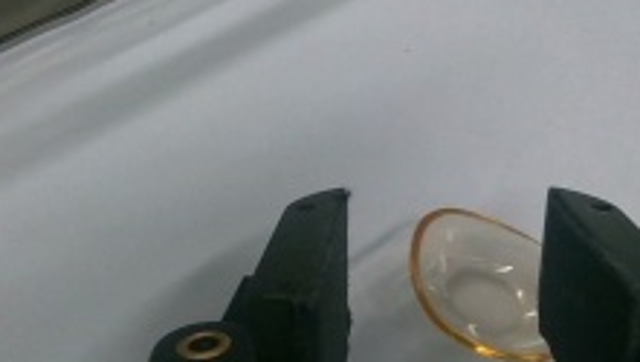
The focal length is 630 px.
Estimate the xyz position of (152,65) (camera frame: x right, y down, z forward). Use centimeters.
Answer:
(-3.7, -2.6, 14.8)

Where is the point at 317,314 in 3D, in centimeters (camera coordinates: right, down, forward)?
(0.0, 1.5, 7.3)

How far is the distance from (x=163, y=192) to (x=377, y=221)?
0.04 meters

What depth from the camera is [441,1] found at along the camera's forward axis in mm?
162

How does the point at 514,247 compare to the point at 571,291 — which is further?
the point at 514,247

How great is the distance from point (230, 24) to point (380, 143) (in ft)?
0.16

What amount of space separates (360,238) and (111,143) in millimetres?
56

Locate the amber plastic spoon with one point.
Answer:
[485, 288]

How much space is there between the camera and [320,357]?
0.07 meters

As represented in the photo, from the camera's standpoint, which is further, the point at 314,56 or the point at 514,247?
the point at 314,56

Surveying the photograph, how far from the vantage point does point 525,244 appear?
12.7 cm

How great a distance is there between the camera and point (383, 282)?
123 millimetres

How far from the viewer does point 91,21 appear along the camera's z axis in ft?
0.50

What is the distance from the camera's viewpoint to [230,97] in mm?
145

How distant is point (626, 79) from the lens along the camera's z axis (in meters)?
0.15

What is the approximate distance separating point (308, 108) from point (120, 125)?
0.132ft

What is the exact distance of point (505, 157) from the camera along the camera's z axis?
139 millimetres

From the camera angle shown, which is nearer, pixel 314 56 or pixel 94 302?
pixel 94 302
